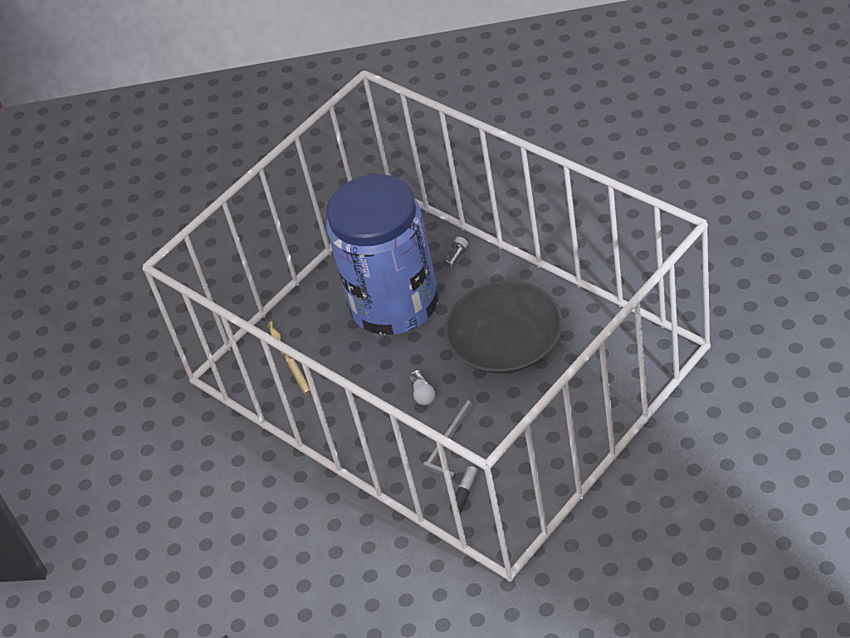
camera range to the bolt at (456, 251) = 1.52 m
est. distance the bolt at (456, 251) to the bowl at (503, 326) = 0.10 m
farther item, the bowl at (503, 326) vs point (534, 410) = the bowl at (503, 326)
